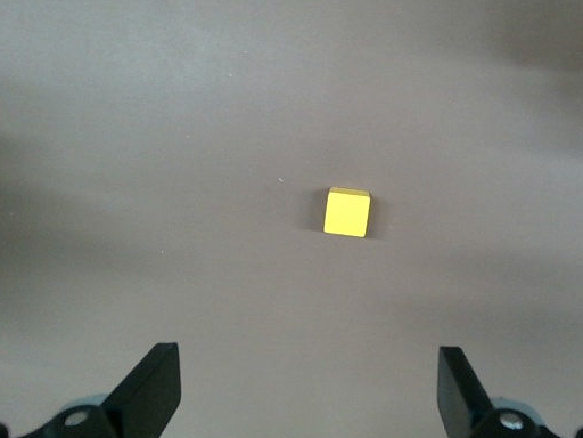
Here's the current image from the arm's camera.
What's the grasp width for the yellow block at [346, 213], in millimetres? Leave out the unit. 54
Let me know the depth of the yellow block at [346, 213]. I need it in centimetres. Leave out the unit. 52.2
